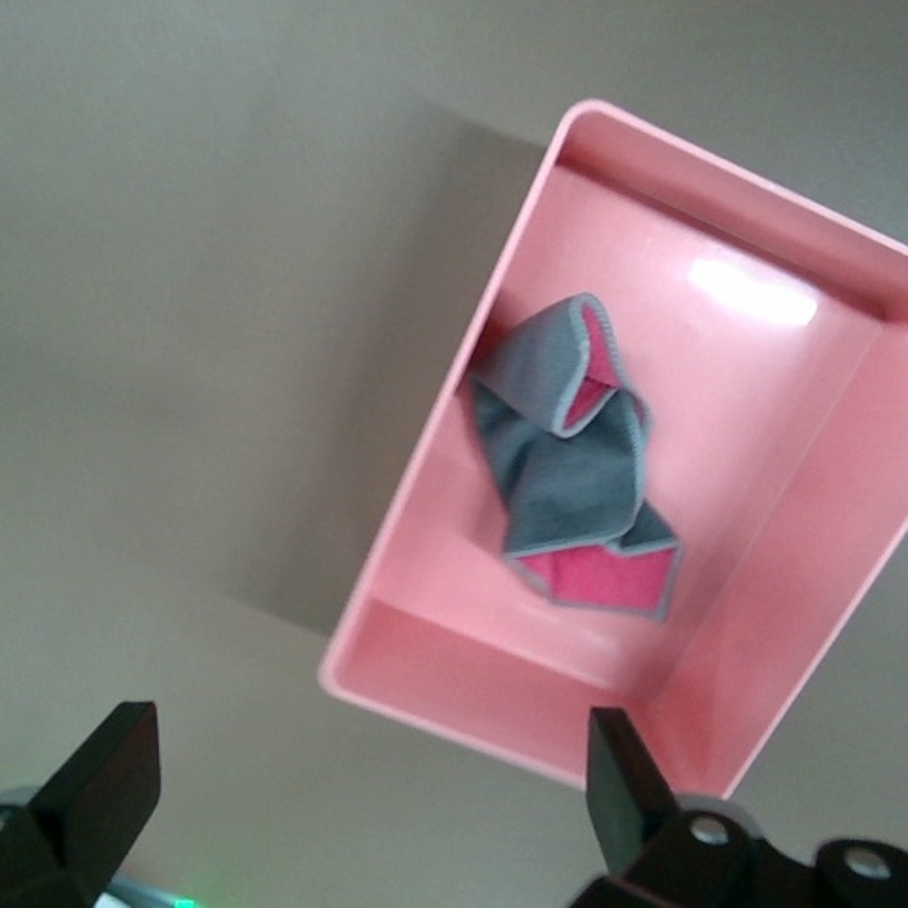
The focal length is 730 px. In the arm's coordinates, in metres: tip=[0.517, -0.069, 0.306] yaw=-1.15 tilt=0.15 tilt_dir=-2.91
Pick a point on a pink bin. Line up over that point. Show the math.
Pink bin: at (816, 367)
Where the gripper would land: (413, 467)
Error right in the image ≈ 0.236 m
Error up in the image ≈ 0.035 m
Image right, in the arm's axes = (cos(yaw), sin(yaw)) = (cos(-1.15), sin(-1.15)) = (0.408, -0.913)
Image up, in the arm's axes = (-sin(yaw), cos(yaw)) = (0.913, 0.408)
Move = error right × image right + error up × image up = 0.236 × (0.408, -0.913) + 0.035 × (0.913, 0.408) = (0.128, -0.201) m
Goal = tip + move = (0.517, -0.069) + (0.128, -0.201) = (0.645, -0.270) m
Distance to move = √(0.128² + (-0.201)²) = 0.238 m
Lined up before moving (within 0.02 m)? 0.238 ≥ 0.02, so no
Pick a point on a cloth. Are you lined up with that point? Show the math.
Cloth: at (560, 417)
Where the gripper would land: (413, 467)
Error right in the image ≈ 0.074 m
Error up in the image ≈ 0.022 m
Image right, in the arm's axes = (cos(yaw), sin(yaw)) = (cos(-1.15), sin(-1.15)) = (0.408, -0.913)
Image up, in the arm's axes = (-sin(yaw), cos(yaw)) = (0.913, 0.408)
Move = error right × image right + error up × image up = 0.074 × (0.408, -0.913) + 0.022 × (0.913, 0.408) = (0.050, -0.059) m
Goal = tip + move = (0.517, -0.069) + (0.050, -0.059) = (0.567, -0.128) m
Distance to move = √(0.050² + (-0.059)²) = 0.077 m
Lined up (within 0.02 m)? 0.077 ≥ 0.02, so no
